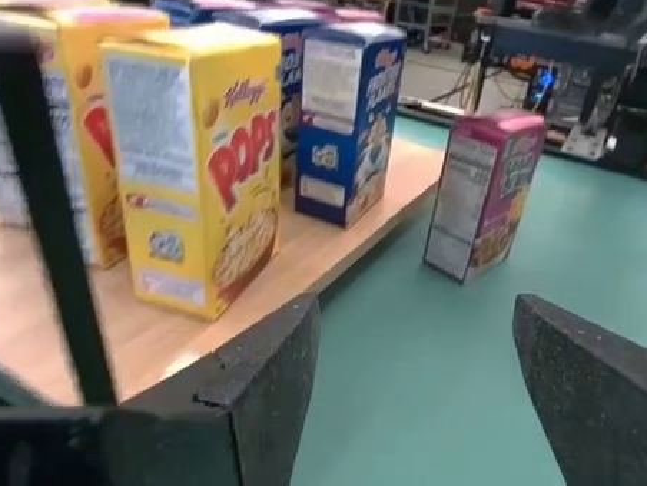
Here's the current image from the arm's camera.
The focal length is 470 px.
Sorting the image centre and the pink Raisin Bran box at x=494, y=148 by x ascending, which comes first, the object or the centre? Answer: the centre
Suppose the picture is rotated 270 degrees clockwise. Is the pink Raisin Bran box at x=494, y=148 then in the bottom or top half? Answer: top
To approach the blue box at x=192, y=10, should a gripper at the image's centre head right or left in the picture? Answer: left
